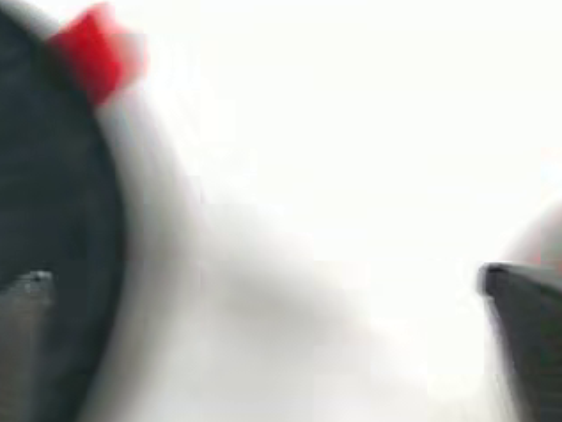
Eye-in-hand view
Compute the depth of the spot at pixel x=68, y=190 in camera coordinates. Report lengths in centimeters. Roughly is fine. 19
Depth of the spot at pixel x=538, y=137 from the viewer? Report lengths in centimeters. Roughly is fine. 23
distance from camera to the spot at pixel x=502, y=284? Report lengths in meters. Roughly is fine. 0.11
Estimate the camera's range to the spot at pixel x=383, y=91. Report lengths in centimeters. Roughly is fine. 23
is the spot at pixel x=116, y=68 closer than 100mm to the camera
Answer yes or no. No
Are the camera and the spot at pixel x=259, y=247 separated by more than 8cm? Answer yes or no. Yes
